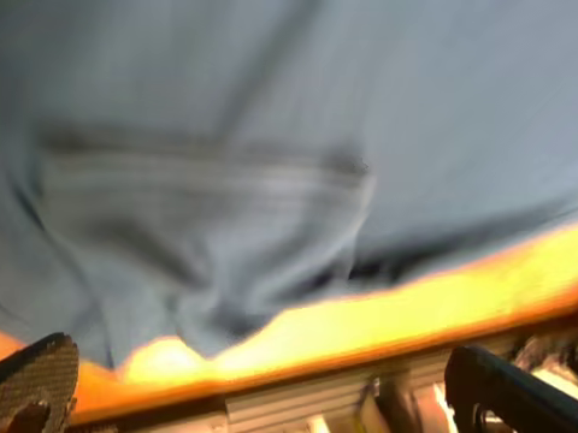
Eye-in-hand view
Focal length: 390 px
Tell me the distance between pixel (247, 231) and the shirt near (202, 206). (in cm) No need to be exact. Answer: It comes to 3 cm.
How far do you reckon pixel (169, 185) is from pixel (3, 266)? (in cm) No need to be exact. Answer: approx 9 cm
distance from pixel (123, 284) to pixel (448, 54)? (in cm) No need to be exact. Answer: Straight line: 21 cm.
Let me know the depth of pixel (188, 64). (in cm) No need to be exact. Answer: Roughly 16 cm.
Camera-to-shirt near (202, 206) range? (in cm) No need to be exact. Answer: Somewhere near 21 cm.
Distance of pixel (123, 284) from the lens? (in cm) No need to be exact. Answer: It's about 22 cm away.
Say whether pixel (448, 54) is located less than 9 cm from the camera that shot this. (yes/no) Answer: No.
